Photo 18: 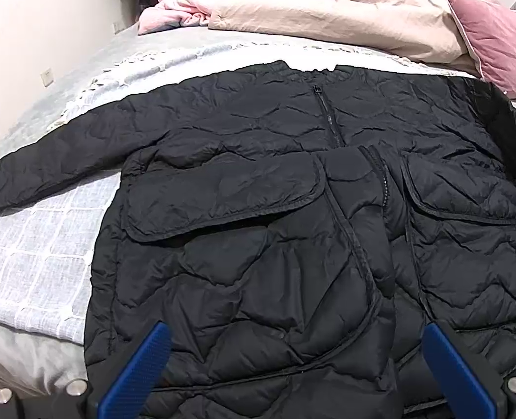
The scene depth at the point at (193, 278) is 16.6 cm.
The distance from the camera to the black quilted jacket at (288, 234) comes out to 17.0 cm.
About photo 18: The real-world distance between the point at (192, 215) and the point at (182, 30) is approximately 101.3 cm.
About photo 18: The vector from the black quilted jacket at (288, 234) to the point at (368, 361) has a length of 8.2 cm.
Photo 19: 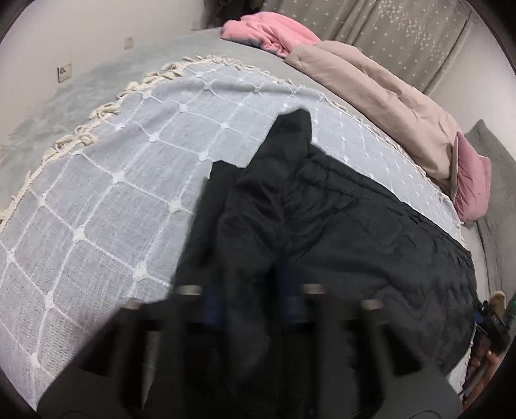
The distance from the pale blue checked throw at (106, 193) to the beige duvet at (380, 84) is 94.9 cm.
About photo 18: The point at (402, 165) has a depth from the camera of 23.3 cm.
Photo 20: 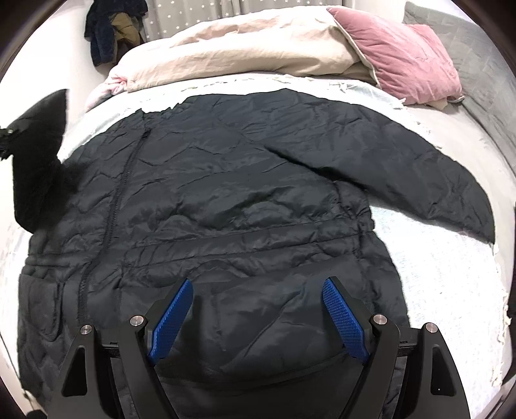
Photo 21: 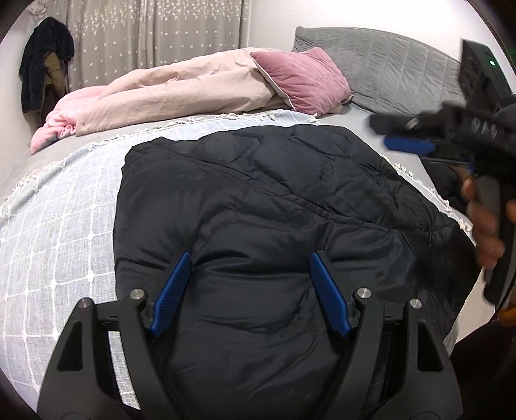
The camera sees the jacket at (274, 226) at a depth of 12.7 cm.
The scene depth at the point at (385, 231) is 12.8 cm.
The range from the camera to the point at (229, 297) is 9.8 cm.
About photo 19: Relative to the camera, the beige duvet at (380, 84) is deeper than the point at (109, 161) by 42.0 cm.
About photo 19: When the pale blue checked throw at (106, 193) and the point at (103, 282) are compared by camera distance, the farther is the pale blue checked throw at (106, 193).
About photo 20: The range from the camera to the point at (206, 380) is 9.7 cm.
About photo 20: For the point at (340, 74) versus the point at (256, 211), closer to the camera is the point at (256, 211).
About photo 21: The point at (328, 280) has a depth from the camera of 8.4 cm.
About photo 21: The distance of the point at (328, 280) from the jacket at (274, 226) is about 5.3 cm.
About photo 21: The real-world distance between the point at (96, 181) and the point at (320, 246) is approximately 41.3 cm.
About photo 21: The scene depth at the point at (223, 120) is 61.2 cm.
